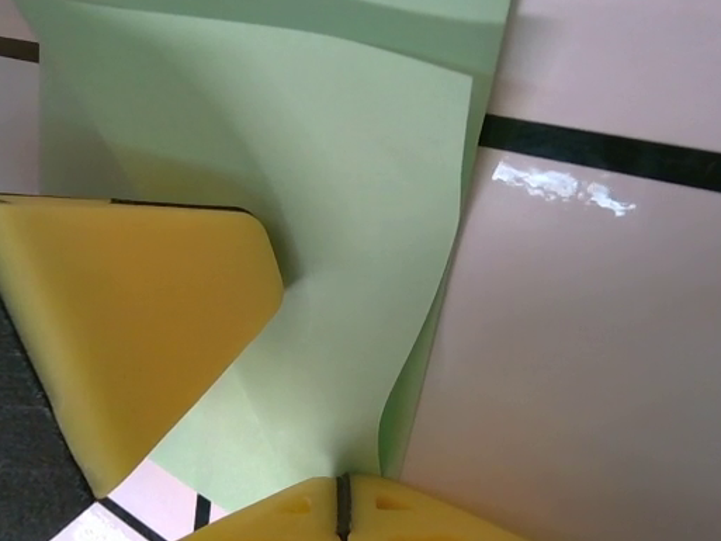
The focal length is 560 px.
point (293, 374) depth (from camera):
9.4 centimeters
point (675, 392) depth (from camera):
6.5 centimeters
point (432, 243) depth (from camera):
7.7 centimeters
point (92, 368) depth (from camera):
5.8 centimeters
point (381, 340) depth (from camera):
8.4 centimeters
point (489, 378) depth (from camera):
7.6 centimeters
